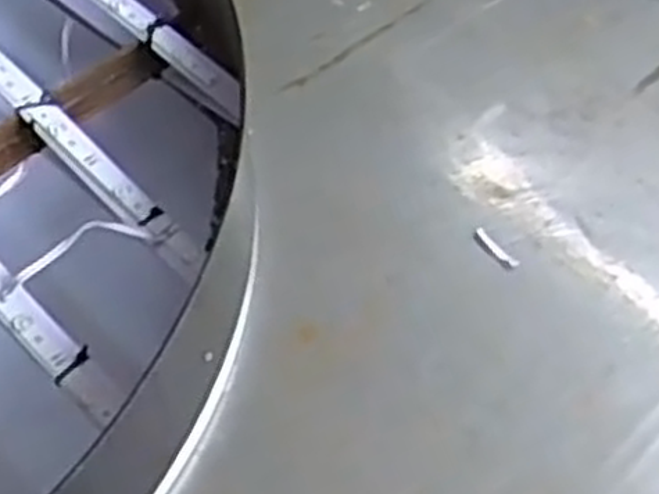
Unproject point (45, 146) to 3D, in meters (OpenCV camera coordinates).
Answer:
(-0.227, -0.081, 0.853)

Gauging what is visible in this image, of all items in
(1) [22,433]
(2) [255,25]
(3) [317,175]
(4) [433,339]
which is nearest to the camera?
(1) [22,433]

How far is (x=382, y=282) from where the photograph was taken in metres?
0.901

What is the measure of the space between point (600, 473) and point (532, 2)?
52.2cm

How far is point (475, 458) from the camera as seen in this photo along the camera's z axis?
32.07 inches

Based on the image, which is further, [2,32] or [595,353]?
[2,32]

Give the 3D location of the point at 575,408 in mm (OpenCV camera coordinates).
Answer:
(192, 125, 847)

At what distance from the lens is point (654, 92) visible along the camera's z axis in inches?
41.00

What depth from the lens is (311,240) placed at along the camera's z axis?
0.919m

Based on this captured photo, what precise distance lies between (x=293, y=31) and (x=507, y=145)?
0.248 m

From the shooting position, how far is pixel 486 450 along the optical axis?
0.819 meters

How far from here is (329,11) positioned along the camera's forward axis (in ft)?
3.597

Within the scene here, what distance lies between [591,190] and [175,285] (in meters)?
0.399

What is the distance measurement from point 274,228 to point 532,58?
0.343 m

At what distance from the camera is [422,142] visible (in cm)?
100.8

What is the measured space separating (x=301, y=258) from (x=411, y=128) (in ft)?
0.636

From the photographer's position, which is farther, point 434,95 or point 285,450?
point 434,95

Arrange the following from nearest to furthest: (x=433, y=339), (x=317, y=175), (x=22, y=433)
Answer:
(x=22, y=433), (x=433, y=339), (x=317, y=175)

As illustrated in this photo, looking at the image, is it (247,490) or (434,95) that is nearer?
(247,490)

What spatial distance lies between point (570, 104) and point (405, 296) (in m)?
0.289

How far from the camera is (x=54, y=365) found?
0.745m

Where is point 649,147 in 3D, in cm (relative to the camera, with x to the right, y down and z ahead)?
(30.7, -9.5, 101.7)

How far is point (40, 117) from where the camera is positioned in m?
0.847
